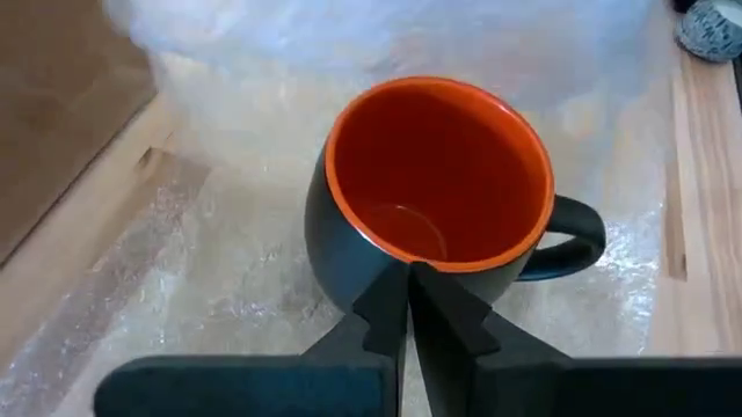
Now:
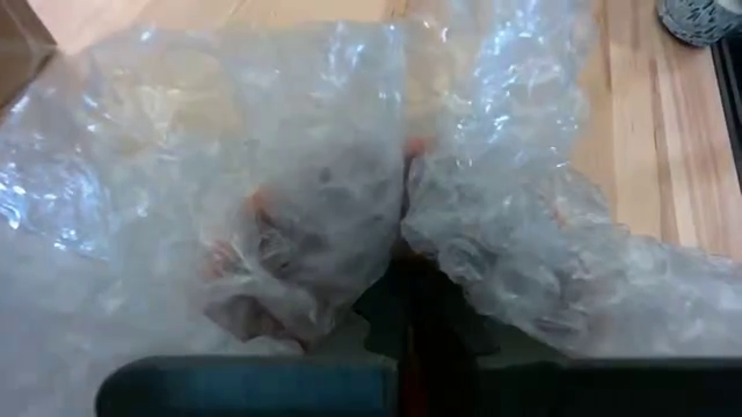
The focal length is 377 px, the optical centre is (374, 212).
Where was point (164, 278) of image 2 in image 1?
[235, 239]
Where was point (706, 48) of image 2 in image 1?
[727, 63]
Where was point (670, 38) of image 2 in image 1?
[687, 55]
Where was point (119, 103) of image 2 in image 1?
[208, 115]
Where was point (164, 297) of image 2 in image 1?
[234, 252]
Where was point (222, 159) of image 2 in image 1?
[280, 155]
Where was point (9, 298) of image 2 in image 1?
[132, 247]
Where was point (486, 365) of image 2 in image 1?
on the gripper
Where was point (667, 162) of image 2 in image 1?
[676, 166]
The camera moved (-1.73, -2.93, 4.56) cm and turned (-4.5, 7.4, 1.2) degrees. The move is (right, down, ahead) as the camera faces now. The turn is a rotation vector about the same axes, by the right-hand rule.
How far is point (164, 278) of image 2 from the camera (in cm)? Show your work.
In image 1: (235, 239)
Lens distortion: small
Without the rotation = (235, 239) rotated by (4.5, -7.4, -1.2) degrees = (177, 214)
Disparity in y = 214 - 278 = -64 px
Pixels from centre = 214 - 212 = 2 px
Depth = (focal length × move down - pixels from centre × move ahead) / disparity = (377 × (-2.93) - 2 × 4.56) / (-64) = (-1104.61 - 9.12) / (-64) = -1113.73 / (-64) = 17.4 cm
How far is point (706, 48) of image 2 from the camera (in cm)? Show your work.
In image 1: (727, 63)
Lens distortion: small
Without the rotation = (727, 63) rotated by (4.5, -7.4, -1.2) degrees = (651, 39)
Disparity in x = 651 - 706 = -55 px
Pixels from centre = 651 - 374 = 277 px
Depth = (focal length × move right - pixels from centre × move ahead) / disparity = (377 × (-1.73) - 277 × 4.56) / (-55) = (-652.21 - 1263.12) / (-55) = -1915.33 / (-55) = 34.8 cm
